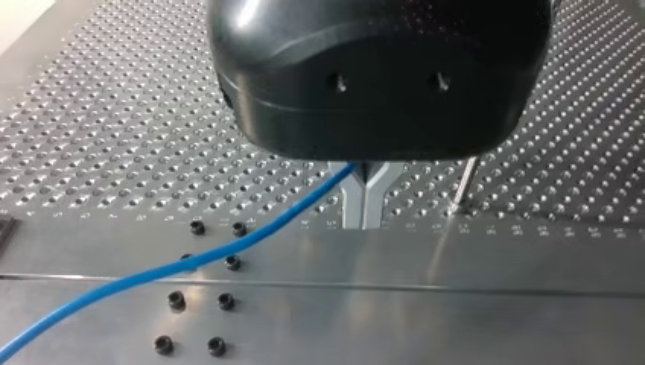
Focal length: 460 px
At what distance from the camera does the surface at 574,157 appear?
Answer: 41.5 cm.
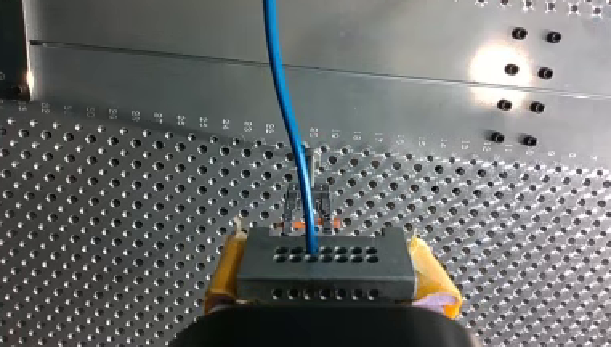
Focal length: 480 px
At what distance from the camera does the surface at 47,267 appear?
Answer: 48.3 cm.
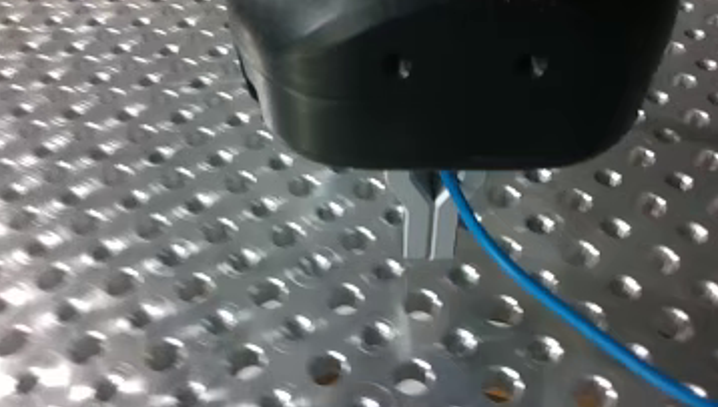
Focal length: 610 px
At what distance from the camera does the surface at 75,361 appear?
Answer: 15.1 cm.
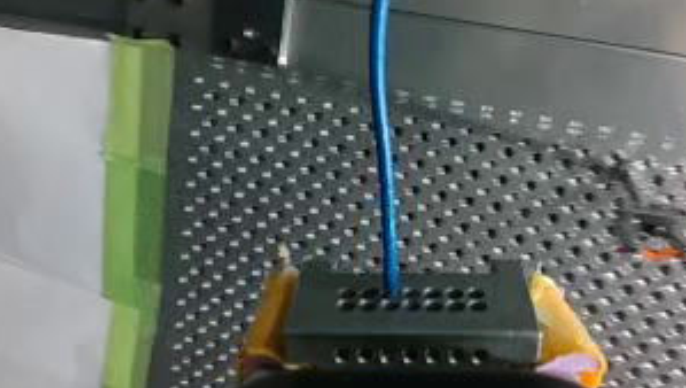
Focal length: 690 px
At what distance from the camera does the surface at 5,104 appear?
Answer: 57.2 cm.
